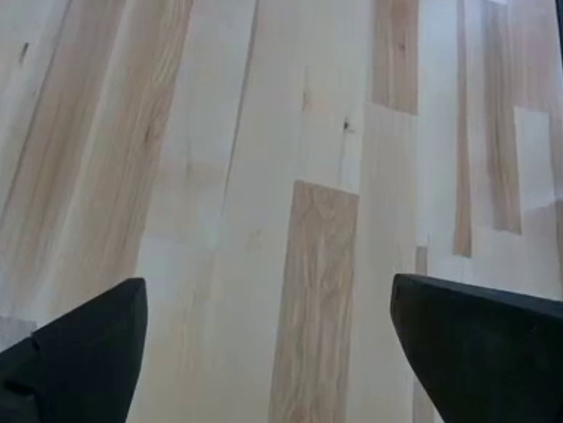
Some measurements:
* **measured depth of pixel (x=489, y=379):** 7.7 centimeters
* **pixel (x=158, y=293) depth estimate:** 26.2 centimeters
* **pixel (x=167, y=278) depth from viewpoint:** 26.6 centimeters
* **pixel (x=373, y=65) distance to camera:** 37.1 centimeters
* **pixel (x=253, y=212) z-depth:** 29.9 centimeters
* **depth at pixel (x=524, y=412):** 7.0 centimeters
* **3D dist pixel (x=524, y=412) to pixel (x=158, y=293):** 21.9 centimeters
